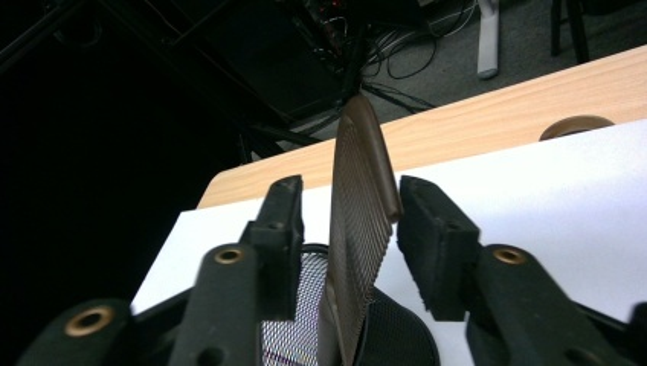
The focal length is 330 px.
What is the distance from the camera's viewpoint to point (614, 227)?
0.19m

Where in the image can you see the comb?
(359, 221)

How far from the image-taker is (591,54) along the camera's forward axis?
1.04 meters

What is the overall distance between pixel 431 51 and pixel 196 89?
3.486ft

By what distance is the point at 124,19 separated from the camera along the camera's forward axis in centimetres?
112.8

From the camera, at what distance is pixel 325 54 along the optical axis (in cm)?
159.8

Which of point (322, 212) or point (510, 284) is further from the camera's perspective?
point (322, 212)

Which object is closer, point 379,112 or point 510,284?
point 510,284

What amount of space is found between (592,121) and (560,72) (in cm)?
7.0

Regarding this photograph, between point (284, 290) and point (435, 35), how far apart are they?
1.76 meters

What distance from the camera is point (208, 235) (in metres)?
0.47

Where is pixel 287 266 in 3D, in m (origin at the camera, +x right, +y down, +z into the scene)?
(-0.008, 0.019, 0.076)

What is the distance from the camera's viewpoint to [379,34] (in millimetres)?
1911

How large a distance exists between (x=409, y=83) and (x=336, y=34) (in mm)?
516

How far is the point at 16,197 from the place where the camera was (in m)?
0.93

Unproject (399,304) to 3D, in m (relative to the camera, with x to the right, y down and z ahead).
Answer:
(0.053, 0.084, 0.228)

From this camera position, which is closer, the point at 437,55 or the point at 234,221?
the point at 234,221

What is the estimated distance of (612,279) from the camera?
17.8 centimetres
